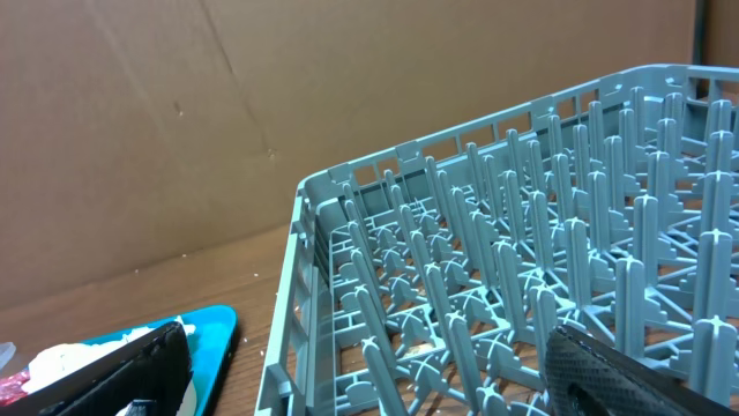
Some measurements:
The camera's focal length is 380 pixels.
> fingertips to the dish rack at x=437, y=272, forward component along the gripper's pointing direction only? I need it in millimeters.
156
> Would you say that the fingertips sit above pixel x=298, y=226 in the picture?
no
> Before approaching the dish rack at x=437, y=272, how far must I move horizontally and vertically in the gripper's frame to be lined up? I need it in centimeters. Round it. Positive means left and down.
(-5, 8)
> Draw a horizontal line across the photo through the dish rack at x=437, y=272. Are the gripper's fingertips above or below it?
below
